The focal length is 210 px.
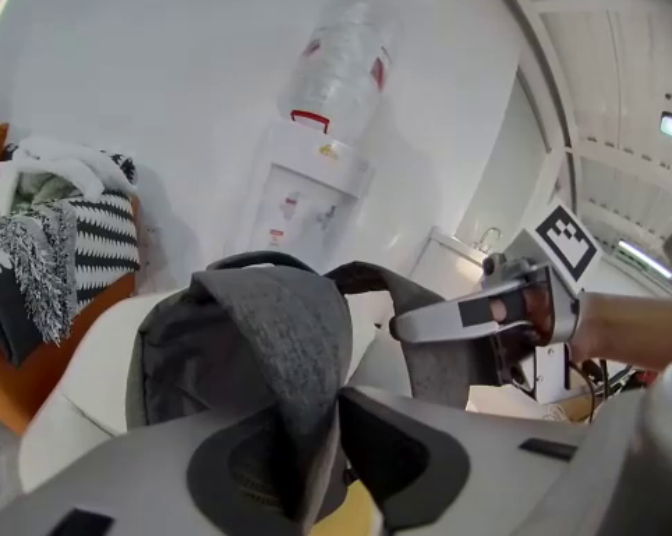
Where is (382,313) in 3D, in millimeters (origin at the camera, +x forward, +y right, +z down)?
(1342, 307, 296)

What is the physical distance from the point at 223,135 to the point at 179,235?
1.269ft

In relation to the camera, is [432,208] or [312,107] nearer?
[312,107]

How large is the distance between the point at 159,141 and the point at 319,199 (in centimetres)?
57.2

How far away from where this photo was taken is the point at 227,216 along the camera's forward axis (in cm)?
69.3

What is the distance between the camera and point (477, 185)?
3.913 ft

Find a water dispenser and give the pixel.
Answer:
(307, 201)

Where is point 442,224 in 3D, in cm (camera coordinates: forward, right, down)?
(119.9, 63.4, -26.0)

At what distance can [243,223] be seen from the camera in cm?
45.0

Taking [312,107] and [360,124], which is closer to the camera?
[312,107]

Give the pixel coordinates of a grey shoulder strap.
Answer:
[286,341]

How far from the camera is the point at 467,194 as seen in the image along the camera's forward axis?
118.5cm

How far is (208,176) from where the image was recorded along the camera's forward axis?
60.8cm

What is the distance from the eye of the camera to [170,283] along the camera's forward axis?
693mm

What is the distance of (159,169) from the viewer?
0.52m

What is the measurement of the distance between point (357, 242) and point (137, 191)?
0.92 metres

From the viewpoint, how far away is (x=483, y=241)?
135.5 cm

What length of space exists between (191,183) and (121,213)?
0.27 metres

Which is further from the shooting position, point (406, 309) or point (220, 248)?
point (220, 248)
